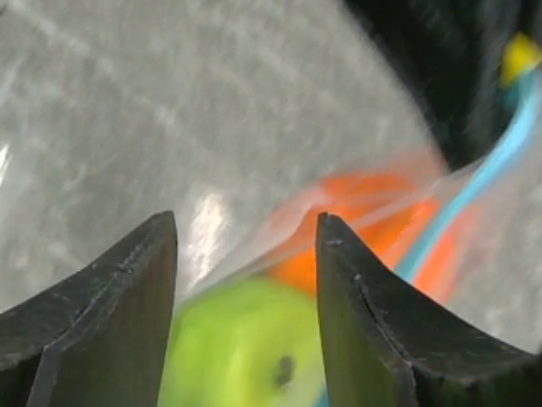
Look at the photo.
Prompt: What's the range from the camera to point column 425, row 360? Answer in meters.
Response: Approximately 0.072 meters.

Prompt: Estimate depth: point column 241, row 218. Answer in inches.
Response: That's 20.2 inches.

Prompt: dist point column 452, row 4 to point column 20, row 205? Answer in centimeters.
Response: Close to 37.1 centimeters.

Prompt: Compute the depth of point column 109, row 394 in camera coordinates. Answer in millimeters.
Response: Point column 109, row 394 sits about 91 millimeters away.

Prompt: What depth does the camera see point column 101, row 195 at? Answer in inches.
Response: 19.2 inches, roughly.

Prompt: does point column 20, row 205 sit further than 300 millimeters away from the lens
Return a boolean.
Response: True

